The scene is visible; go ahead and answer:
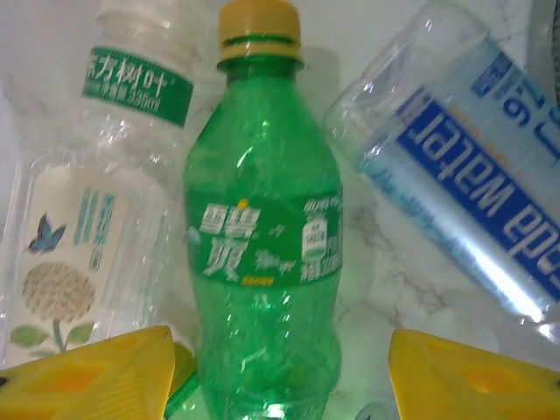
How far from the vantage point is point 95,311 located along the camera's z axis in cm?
12.1

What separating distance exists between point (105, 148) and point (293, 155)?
0.226 feet

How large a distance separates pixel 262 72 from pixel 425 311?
0.136 m

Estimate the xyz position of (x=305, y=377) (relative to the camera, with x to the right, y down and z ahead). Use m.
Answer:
(0.010, 0.062, 0.130)

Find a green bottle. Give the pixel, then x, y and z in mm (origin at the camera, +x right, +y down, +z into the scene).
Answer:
(262,254), at (-5, 13, 109)

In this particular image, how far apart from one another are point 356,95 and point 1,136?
175 mm

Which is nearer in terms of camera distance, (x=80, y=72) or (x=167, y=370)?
(x=167, y=370)

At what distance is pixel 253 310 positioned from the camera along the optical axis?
117mm

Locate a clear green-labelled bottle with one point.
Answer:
(83, 201)

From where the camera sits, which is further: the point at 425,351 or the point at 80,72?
the point at 80,72

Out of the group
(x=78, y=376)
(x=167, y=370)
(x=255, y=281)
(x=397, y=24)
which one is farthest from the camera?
(x=397, y=24)

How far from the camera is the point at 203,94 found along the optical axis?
160 millimetres

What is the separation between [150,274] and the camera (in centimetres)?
13.3

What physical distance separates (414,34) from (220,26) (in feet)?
0.219

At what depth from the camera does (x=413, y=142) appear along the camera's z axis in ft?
0.340

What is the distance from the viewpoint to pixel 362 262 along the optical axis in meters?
0.169

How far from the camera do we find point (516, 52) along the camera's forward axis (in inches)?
5.78

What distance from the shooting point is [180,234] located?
171 mm

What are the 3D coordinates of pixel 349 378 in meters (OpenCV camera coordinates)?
(0.037, 0.087, 0.180)
